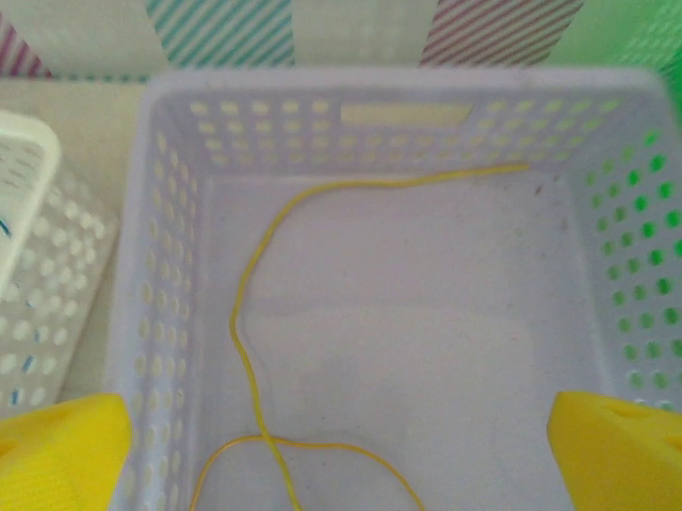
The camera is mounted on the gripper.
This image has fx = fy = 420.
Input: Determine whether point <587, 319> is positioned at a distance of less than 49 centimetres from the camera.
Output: Yes
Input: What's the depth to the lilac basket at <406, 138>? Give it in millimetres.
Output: It's about 239 millimetres away.
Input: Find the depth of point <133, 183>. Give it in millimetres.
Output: Its depth is about 173 millimetres.
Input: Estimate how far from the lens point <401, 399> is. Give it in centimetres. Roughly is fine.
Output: Roughly 23 centimetres from the viewpoint.
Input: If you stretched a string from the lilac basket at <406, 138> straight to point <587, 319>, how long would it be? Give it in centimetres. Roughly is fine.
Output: I get 15 centimetres.
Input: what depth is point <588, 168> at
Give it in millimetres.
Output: Looks like 256 millimetres.
